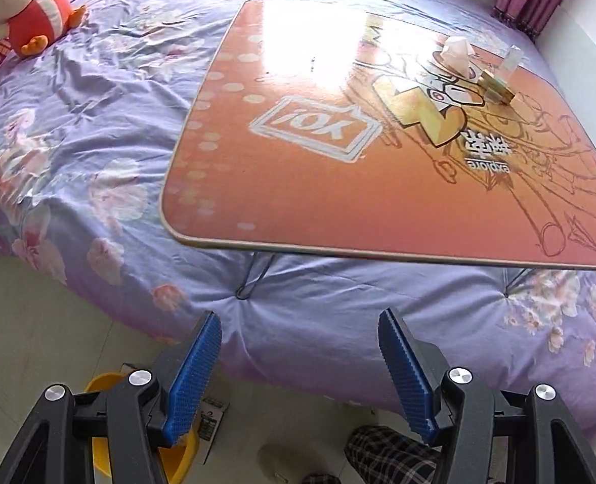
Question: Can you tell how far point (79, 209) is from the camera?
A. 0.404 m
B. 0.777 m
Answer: A.

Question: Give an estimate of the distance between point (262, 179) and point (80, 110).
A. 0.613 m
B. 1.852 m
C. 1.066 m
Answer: A.

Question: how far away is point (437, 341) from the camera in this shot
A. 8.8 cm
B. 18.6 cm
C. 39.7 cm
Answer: C.

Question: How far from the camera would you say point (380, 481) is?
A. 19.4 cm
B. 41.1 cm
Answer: B.

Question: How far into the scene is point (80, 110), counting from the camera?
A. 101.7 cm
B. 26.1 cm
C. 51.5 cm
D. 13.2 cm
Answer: C.

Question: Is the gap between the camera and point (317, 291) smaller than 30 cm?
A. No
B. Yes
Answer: A.

